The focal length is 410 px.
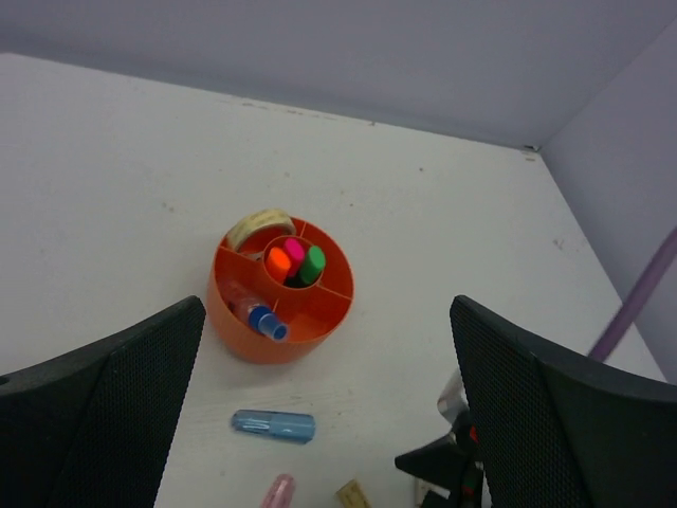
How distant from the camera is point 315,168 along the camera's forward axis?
25.71 inches

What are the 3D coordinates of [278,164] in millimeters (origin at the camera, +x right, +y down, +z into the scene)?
(-101, -141, 628)

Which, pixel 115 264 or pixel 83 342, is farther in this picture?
pixel 115 264

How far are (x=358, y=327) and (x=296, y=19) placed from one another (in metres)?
0.462

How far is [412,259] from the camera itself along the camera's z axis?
0.628m

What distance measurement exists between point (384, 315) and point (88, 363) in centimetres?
48.4

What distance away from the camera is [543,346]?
0.096 meters

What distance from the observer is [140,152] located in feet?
1.787

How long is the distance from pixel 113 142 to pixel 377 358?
1.451ft

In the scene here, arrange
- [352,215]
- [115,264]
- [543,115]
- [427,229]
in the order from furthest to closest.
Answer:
[543,115] → [427,229] → [352,215] → [115,264]

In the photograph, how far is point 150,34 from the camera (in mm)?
591

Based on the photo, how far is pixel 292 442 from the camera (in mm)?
427

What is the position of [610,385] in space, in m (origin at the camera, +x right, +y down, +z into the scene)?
(0.045, 0.022, 0.069)

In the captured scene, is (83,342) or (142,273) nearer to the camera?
(83,342)

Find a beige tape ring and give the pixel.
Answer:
(259, 224)

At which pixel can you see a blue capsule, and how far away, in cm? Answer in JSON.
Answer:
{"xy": [273, 425], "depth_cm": 41.6}

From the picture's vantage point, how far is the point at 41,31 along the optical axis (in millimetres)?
560

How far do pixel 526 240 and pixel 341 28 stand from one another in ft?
1.607

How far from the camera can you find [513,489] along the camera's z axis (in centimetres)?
9.7

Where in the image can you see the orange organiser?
(280, 307)
